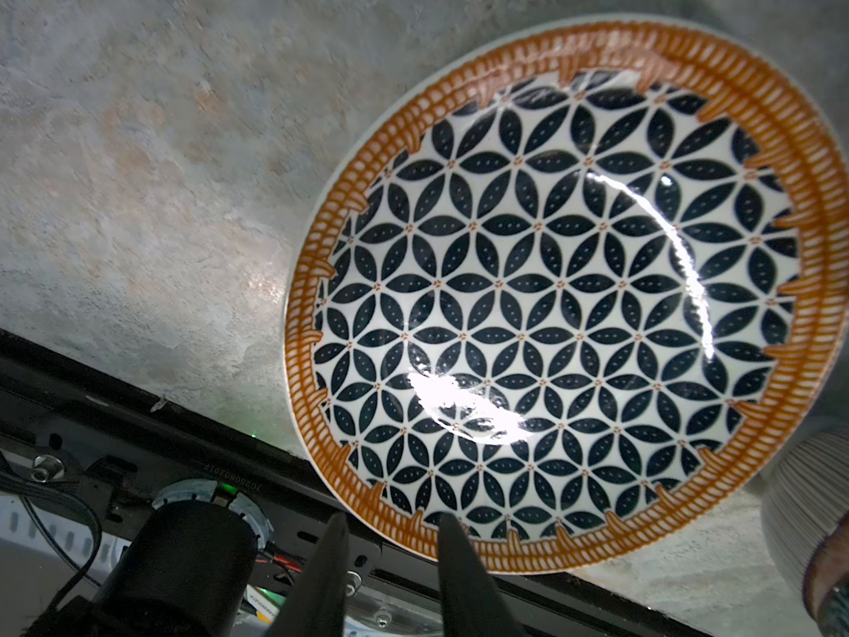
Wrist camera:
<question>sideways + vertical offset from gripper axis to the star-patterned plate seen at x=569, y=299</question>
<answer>Right 3.1 in, then up 1.1 in.</answer>
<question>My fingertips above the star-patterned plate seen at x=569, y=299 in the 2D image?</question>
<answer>No.</answer>
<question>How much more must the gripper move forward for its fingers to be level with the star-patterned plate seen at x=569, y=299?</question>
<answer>3.2 in.</answer>
